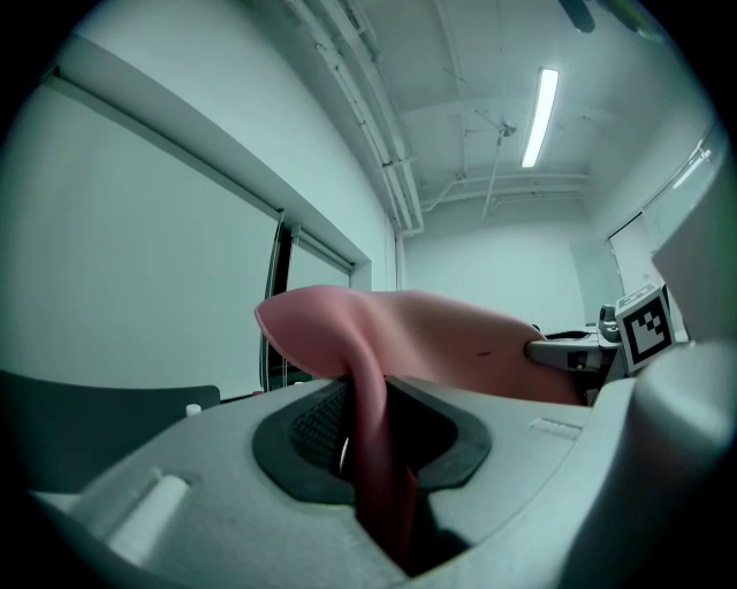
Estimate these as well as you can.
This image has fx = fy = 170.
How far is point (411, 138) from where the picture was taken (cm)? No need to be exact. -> Roughly 195 centimetres.
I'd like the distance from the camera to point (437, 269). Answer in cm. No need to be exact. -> Roughly 268 centimetres.
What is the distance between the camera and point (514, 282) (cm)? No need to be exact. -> Roughly 226 centimetres.
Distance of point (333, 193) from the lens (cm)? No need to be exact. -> Roughly 104 centimetres.
